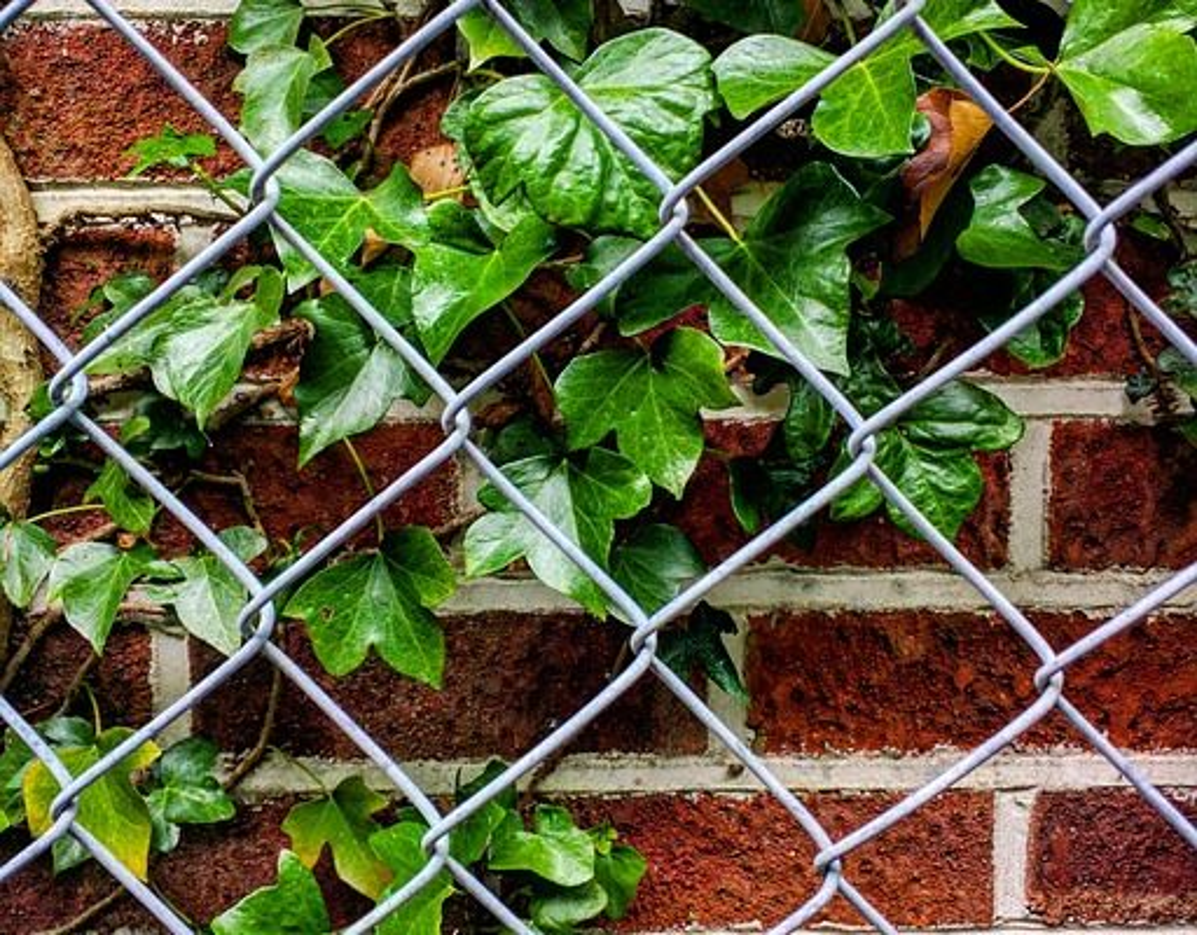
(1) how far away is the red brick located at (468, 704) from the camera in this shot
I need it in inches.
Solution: Seen from the camera, the red brick located at (468, 704) lies at a depth of 32.7 inches.
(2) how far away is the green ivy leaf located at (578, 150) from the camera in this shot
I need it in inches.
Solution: Seen from the camera, the green ivy leaf located at (578, 150) lies at a depth of 26.0 inches.
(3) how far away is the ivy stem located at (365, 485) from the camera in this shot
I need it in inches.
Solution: Seen from the camera, the ivy stem located at (365, 485) lies at a depth of 32.2 inches.
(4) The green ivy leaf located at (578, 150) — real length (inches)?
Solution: The actual length of the green ivy leaf located at (578, 150) is close to 3.2 inches.
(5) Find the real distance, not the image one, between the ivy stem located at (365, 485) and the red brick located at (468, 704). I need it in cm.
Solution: The distance of the ivy stem located at (365, 485) from the red brick located at (468, 704) is about 9.9 centimeters.
